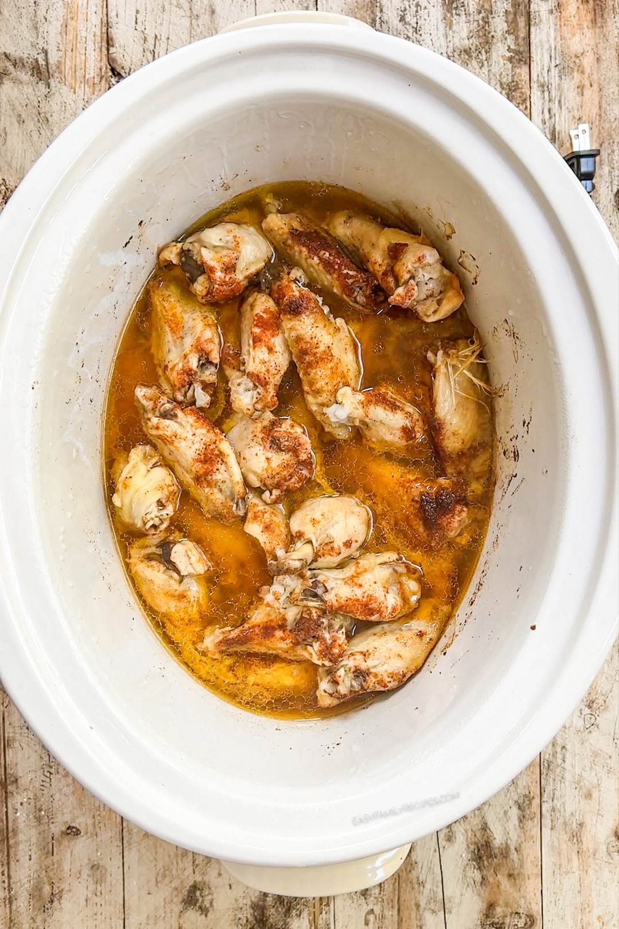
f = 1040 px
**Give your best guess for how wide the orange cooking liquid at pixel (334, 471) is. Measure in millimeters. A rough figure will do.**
195

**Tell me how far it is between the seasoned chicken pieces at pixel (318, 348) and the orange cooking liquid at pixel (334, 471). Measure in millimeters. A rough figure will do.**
64

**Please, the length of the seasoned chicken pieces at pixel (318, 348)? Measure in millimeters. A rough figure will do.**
83

